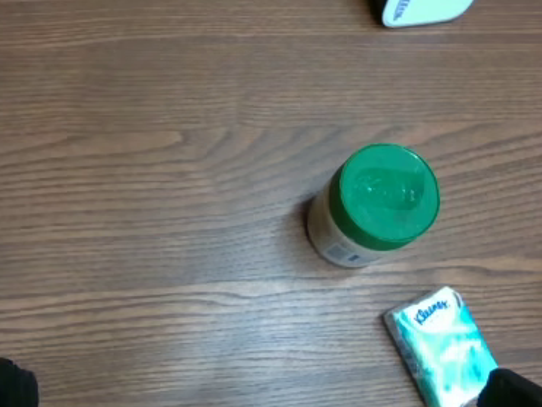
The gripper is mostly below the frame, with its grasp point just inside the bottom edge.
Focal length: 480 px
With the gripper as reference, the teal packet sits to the right.
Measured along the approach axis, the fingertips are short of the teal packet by 178 mm.
